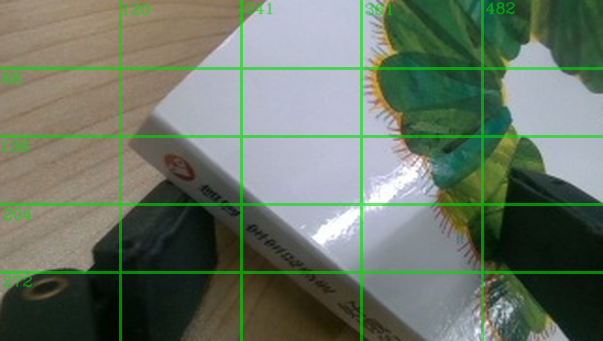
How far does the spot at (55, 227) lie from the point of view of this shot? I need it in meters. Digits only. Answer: 0.094
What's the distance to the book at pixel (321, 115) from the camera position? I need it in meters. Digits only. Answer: 0.081
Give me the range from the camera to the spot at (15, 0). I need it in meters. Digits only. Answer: 0.119
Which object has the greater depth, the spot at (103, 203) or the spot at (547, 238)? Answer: spot at (103, 203)
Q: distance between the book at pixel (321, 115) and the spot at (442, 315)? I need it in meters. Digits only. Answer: 0.049
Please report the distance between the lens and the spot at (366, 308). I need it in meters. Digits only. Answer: 0.081
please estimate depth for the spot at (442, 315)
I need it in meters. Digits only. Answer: 0.084
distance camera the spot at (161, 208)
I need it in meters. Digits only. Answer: 0.073
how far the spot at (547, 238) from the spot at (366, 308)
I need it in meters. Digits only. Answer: 0.038
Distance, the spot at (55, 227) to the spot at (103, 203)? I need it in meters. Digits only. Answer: 0.012
